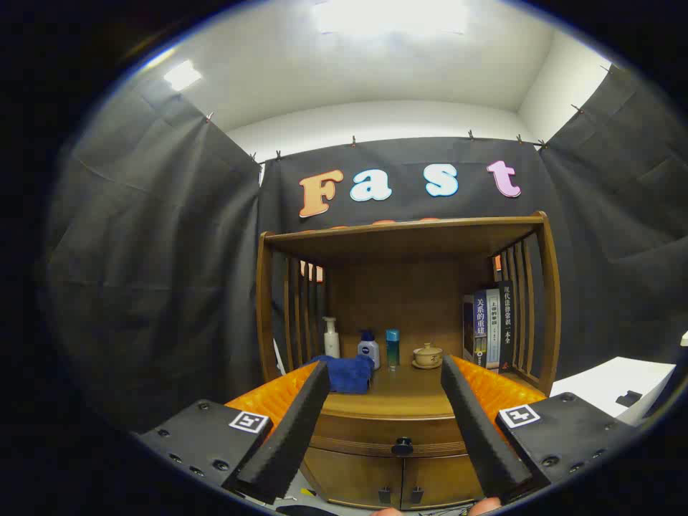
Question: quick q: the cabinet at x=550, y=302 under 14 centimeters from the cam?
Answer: No

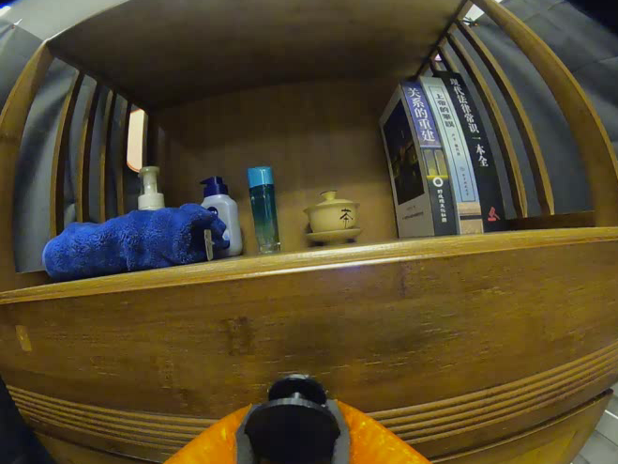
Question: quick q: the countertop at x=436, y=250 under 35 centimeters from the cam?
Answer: Yes

